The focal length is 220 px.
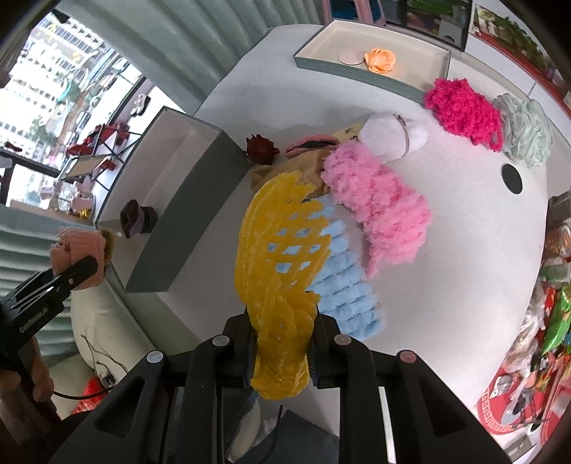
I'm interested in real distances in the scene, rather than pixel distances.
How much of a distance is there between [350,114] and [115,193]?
1.510 feet

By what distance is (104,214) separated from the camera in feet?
1.130

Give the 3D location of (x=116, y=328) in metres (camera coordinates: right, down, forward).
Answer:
(-0.573, 0.297, 0.565)

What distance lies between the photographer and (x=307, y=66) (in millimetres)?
330

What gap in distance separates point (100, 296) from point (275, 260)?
2.804 feet

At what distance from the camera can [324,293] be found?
0.254 meters

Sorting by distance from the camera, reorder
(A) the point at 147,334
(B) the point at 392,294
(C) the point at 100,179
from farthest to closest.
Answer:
(C) the point at 100,179
(A) the point at 147,334
(B) the point at 392,294

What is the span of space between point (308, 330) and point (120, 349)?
78.7 cm

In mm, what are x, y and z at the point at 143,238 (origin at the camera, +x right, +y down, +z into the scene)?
(-281, -11, 390)

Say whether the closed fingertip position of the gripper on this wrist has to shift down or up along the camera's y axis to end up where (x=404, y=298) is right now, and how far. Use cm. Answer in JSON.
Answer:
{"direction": "down", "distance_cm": 3.3}

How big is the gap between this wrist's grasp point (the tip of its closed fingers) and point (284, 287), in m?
0.044

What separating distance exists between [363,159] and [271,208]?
0.152 metres

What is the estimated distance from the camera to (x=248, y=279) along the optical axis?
0.094 metres

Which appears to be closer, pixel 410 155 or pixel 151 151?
pixel 410 155

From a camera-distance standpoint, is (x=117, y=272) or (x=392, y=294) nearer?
(x=392, y=294)

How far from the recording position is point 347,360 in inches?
2.65

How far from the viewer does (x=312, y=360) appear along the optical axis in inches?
3.09

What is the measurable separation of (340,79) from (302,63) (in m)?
0.086

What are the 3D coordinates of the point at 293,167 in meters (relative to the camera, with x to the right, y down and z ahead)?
(0.015, -0.091, 0.253)

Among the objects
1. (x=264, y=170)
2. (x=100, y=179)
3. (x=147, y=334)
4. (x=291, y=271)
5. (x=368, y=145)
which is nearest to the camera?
(x=291, y=271)

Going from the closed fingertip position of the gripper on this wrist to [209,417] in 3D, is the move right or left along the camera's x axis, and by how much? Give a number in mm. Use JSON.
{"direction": "left", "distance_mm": 20}

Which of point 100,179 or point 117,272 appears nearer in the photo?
point 117,272

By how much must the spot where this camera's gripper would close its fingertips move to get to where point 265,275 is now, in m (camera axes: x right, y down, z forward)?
(-0.007, -0.023, -0.040)

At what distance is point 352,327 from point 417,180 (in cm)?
21.7

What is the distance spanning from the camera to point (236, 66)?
407mm

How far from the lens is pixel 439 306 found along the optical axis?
0.222 metres

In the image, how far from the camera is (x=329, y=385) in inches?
2.65
